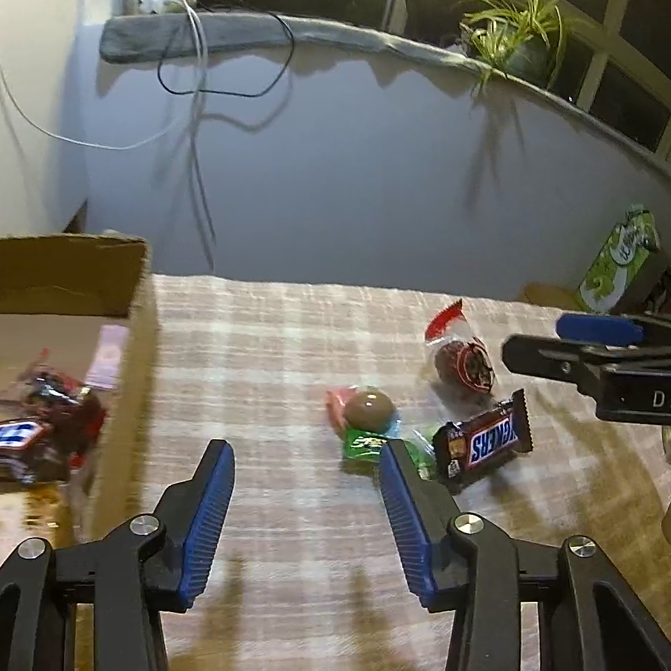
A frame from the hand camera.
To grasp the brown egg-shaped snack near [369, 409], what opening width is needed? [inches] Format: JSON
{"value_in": 1.1}
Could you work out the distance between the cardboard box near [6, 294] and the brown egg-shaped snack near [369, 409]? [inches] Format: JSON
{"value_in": 10.6}
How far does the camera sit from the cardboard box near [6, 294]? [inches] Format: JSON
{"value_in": 9.1}
